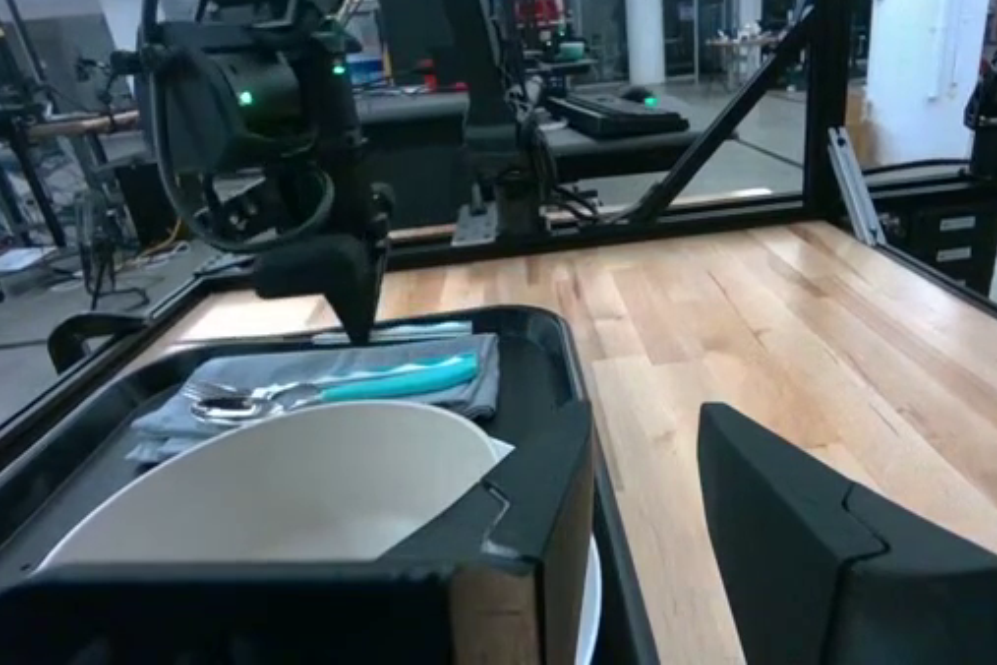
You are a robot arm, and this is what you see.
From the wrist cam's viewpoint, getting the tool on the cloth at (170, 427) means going down.
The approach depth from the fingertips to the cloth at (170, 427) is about 11.1 inches.
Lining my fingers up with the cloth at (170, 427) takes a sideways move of 11.6 inches to the left.
